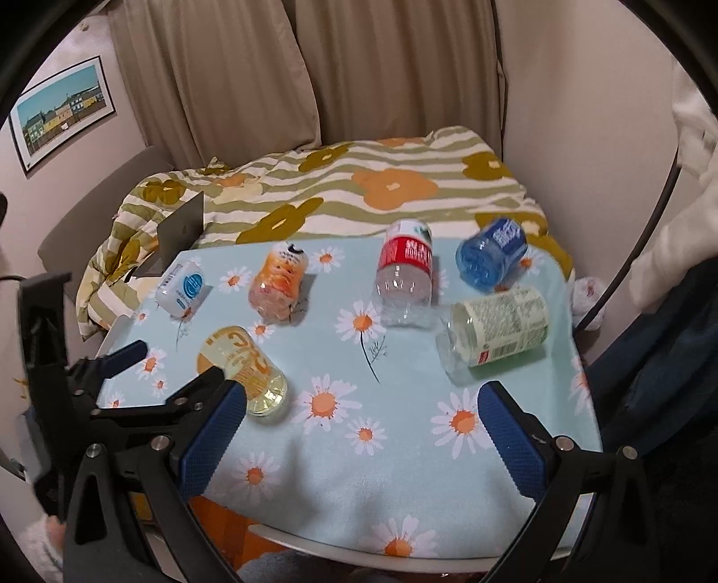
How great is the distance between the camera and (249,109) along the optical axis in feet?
3.881

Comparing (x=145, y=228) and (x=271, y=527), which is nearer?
(x=271, y=527)

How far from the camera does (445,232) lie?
1.792ft

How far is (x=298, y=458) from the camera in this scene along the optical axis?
0.739ft

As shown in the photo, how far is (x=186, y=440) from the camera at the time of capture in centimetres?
6.6

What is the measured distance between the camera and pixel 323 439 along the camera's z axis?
0.236 meters

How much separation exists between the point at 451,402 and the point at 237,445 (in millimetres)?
219

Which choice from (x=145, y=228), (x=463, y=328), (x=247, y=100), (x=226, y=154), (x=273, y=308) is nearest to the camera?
(x=463, y=328)

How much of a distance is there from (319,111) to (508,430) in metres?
1.564

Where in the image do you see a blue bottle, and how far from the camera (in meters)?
(491,258), 0.281 meters

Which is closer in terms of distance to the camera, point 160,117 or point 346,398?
point 346,398

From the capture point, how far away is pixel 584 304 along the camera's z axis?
560 mm

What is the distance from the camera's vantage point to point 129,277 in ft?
2.826

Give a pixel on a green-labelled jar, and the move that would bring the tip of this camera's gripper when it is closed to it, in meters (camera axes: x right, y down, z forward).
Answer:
(498, 332), offset (0.120, -0.013, 0.089)

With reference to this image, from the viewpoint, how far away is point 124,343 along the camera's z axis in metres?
0.353

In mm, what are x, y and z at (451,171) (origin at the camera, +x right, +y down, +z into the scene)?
(338, -492, 892)

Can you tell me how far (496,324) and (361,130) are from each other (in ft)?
4.871

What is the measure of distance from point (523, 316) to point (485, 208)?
50.0 centimetres

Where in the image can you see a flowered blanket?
(359,197)

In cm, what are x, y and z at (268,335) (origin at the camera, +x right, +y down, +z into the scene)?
(-11.2, 3.7, 32.6)

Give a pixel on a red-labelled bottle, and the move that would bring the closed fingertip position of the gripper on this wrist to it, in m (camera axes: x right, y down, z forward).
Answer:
[406,273], offset (0.047, -0.069, 0.150)
